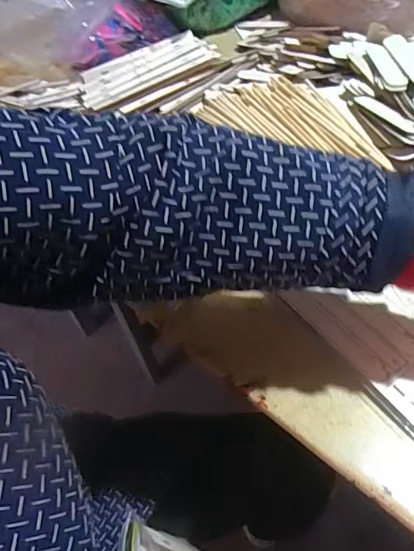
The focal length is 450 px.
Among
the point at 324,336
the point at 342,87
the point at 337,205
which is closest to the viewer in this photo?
the point at 337,205

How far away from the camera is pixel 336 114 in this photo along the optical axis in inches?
21.96

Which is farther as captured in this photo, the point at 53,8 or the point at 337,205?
the point at 53,8

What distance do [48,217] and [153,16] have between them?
25.87 inches

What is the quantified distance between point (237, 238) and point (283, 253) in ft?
0.098

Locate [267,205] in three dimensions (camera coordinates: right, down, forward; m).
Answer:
(0.038, -0.042, 0.272)

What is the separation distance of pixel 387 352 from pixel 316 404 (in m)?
0.073

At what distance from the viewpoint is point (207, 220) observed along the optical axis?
27.7 cm

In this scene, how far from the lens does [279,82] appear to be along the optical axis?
0.602m

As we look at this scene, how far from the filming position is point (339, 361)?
354 millimetres

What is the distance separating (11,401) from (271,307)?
0.787 ft

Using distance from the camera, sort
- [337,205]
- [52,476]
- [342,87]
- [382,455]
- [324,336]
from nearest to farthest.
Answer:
[52,476] < [337,205] < [382,455] < [324,336] < [342,87]

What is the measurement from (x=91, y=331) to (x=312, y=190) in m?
1.151

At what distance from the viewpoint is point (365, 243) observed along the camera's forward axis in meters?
0.270

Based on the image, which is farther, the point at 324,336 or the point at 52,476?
the point at 324,336

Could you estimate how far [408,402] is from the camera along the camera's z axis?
0.322 meters

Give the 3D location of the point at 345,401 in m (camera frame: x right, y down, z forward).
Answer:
(0.109, 0.099, 0.340)

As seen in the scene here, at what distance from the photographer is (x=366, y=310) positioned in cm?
38.3

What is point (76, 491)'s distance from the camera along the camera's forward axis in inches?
9.86

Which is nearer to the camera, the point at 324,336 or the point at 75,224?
the point at 75,224

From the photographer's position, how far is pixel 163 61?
71.1cm

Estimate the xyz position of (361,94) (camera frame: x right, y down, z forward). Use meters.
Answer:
(0.198, -0.230, 0.563)

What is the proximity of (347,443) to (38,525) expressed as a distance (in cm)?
20.8
